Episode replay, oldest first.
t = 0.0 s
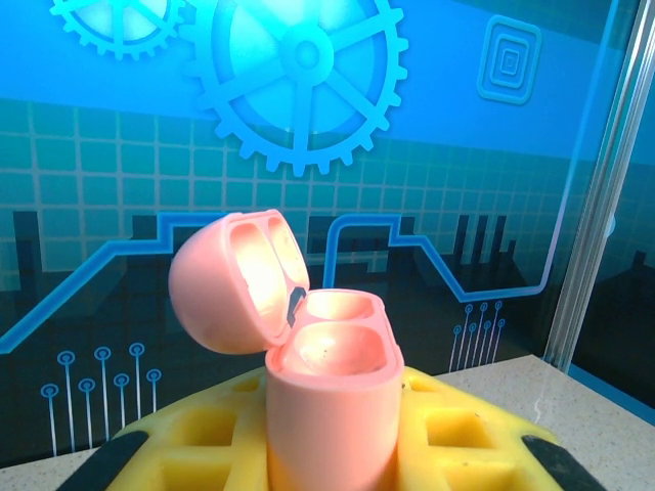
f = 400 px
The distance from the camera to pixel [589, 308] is 79.2 cm.
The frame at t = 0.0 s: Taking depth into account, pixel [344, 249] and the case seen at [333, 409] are 52.1 cm apart.
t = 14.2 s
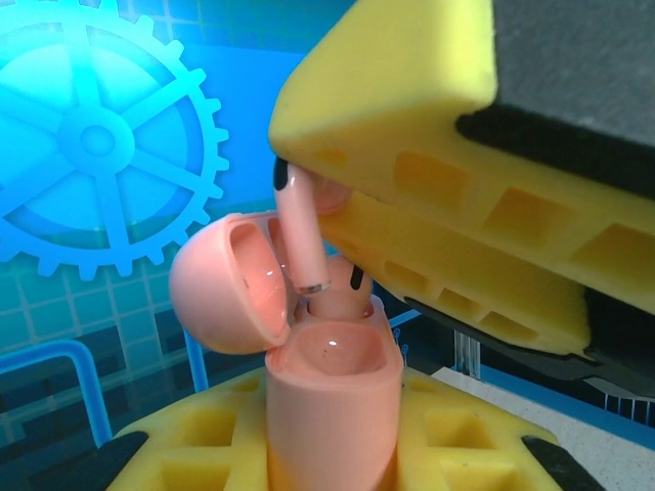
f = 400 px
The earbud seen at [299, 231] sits 6.2 cm from the camera.
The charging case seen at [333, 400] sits 5.2 cm from the camera.
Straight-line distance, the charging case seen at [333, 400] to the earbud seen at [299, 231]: 2.5 cm.
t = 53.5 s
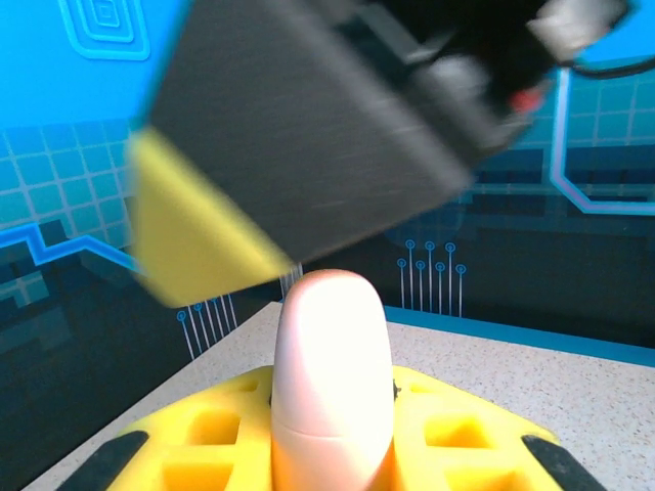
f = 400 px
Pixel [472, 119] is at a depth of 7.1 cm.
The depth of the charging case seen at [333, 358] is 6.4 cm.
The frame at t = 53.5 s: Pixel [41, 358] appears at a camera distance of 48.0 cm.
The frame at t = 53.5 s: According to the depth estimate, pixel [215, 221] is 6.7 cm from the camera.
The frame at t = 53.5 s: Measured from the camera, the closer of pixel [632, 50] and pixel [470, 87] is pixel [470, 87].
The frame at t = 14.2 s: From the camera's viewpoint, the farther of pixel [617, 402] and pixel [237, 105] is pixel [617, 402].
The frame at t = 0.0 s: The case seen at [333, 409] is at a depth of 5.3 cm.
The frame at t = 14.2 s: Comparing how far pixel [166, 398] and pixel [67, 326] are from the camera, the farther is pixel [166, 398].
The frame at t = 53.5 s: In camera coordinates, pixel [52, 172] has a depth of 47.9 cm.
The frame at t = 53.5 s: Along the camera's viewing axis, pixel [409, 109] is 6.9 cm out.
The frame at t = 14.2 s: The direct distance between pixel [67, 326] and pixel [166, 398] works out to 14.4 cm.
